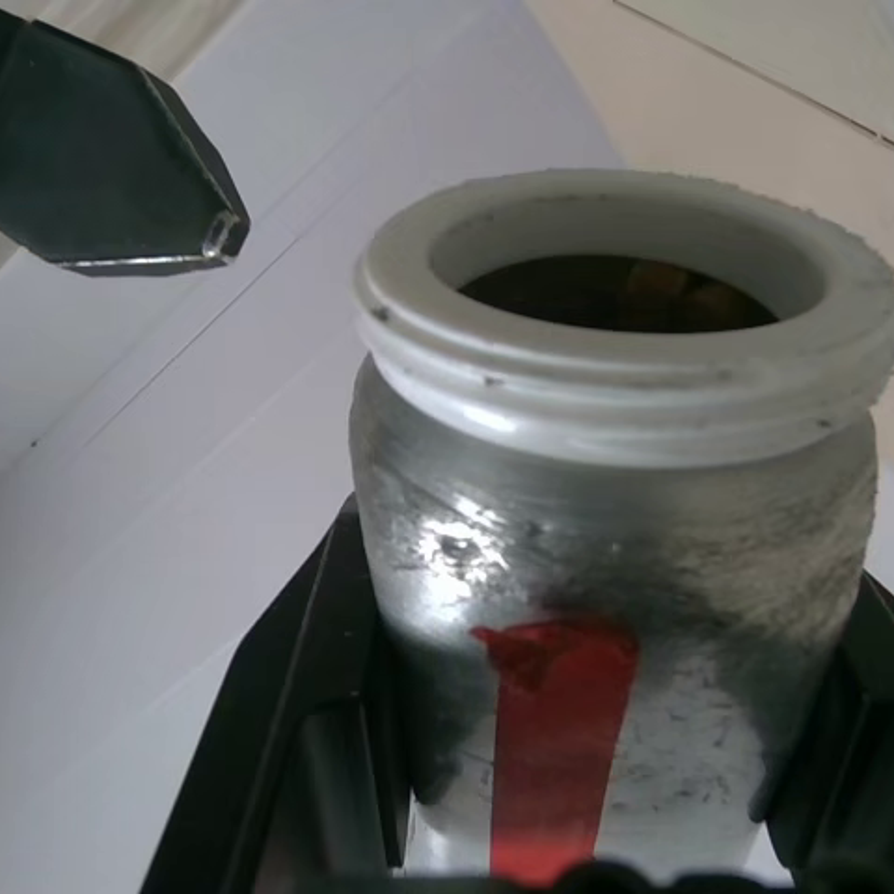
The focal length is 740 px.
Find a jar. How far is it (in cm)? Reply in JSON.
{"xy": [619, 507], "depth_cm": 5.2}
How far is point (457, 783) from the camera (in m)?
0.068
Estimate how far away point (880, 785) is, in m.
0.063
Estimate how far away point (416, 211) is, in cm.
6.2
